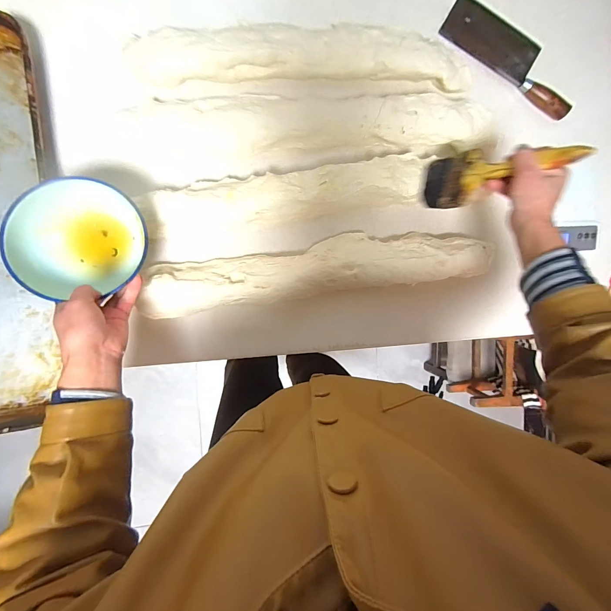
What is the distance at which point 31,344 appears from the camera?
0.509 meters

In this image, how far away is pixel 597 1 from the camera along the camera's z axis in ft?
2.009

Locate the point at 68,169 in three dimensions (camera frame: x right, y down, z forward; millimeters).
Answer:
(-378, -218, 495)

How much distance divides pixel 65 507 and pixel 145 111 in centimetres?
53.2

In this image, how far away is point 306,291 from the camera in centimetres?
51.4

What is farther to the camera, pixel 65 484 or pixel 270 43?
pixel 270 43

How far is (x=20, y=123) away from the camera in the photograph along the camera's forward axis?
493 mm

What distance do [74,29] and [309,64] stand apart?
0.379 meters

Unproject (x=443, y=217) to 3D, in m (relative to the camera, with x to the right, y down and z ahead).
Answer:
(0.265, -0.169, 0.577)

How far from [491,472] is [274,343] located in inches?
15.43

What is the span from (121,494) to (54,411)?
0.111 m

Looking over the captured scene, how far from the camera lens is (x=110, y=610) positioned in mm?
178

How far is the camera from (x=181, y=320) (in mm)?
511

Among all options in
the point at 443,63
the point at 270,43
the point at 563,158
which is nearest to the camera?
the point at 563,158

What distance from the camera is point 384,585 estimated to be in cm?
14.2

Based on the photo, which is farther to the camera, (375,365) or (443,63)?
(375,365)

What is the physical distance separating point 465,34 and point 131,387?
149.0 centimetres

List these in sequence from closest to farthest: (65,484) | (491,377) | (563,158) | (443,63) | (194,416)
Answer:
(65,484), (563,158), (443,63), (491,377), (194,416)

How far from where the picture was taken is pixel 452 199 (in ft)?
1.576

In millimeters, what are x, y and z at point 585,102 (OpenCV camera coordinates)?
(595, -431, 629)

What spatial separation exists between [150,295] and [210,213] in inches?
6.26

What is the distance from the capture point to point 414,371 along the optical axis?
144.1 centimetres
